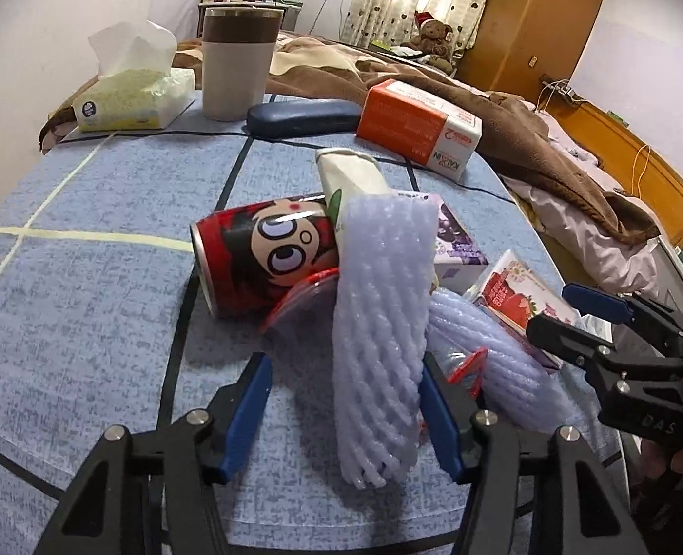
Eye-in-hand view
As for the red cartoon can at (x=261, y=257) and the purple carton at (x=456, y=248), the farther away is the purple carton.
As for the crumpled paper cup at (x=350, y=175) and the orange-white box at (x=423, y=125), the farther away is the orange-white box.
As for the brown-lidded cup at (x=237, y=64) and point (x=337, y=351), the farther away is the brown-lidded cup at (x=237, y=64).
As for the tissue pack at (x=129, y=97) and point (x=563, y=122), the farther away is point (x=563, y=122).
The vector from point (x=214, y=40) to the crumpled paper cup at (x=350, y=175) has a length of 24 centimeters.
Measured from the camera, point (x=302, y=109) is 29 centimeters away.
